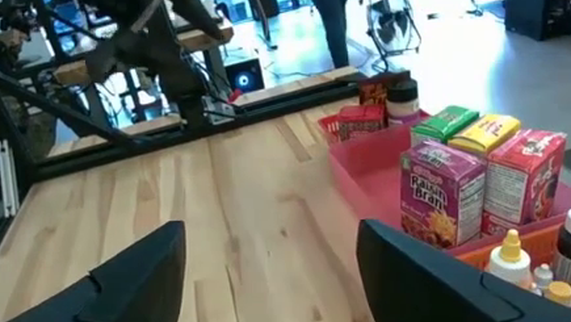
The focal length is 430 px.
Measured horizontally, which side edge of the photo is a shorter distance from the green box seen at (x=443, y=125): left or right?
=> right
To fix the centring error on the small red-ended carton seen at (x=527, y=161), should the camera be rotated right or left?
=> right
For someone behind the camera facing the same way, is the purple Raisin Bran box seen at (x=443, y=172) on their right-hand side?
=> yes
